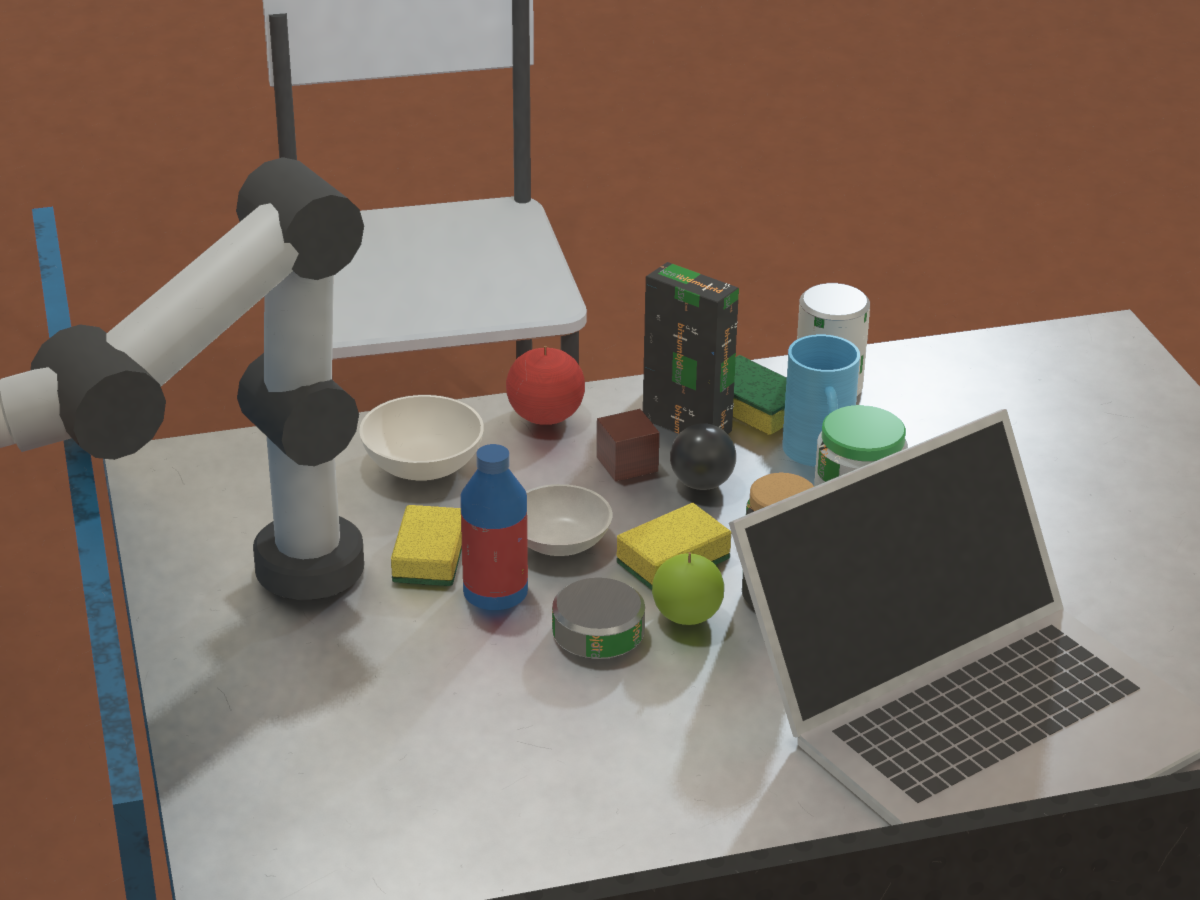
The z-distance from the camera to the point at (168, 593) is 218cm.
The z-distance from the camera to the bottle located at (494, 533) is 212cm.
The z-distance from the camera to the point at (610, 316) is 443cm.
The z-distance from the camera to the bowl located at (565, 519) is 228cm.
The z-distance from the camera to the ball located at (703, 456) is 229cm.
